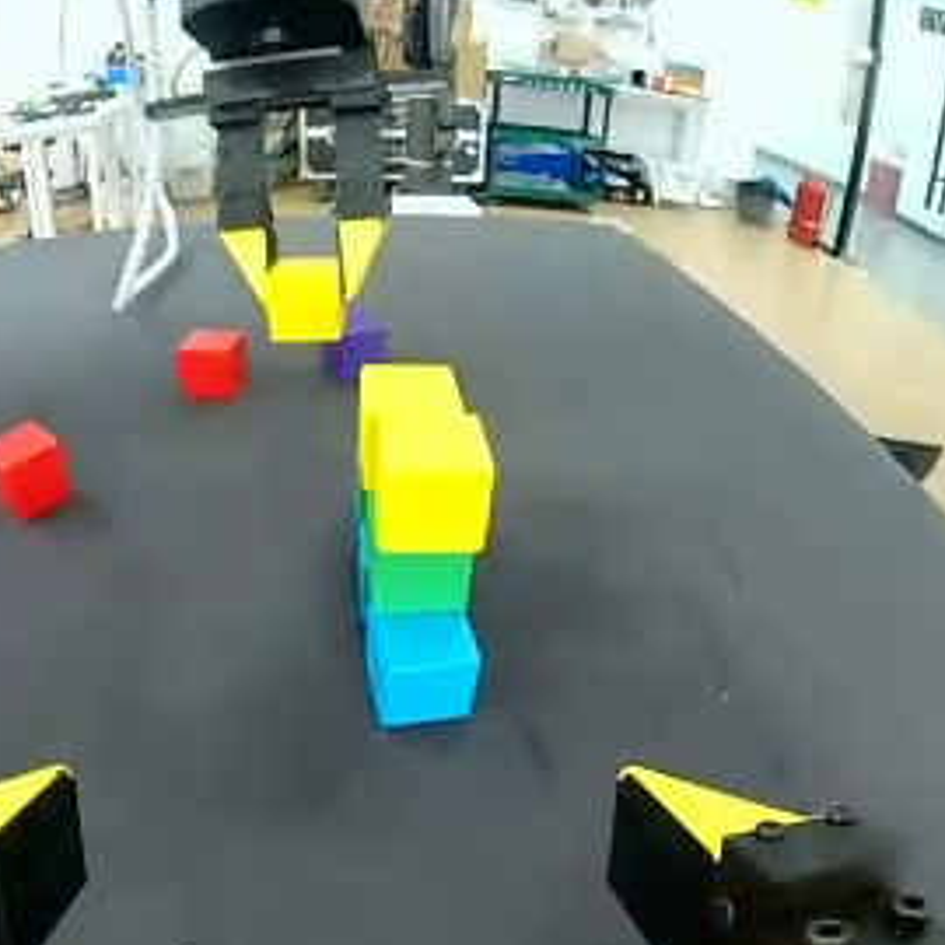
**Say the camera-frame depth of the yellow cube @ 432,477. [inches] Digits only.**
7.7

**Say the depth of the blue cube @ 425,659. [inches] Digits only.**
8.6

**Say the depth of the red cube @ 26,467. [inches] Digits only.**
11.8

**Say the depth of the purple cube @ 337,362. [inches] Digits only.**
16.3

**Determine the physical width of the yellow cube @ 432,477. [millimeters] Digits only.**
30

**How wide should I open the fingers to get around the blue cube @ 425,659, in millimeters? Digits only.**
34

